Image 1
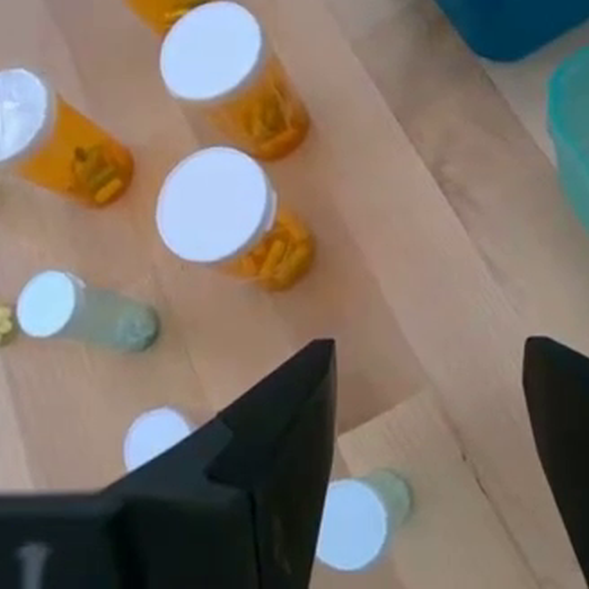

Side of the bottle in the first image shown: left.
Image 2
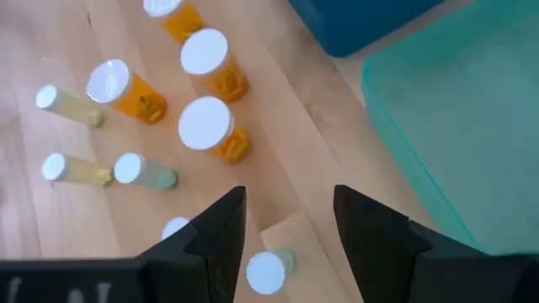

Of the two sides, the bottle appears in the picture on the left.
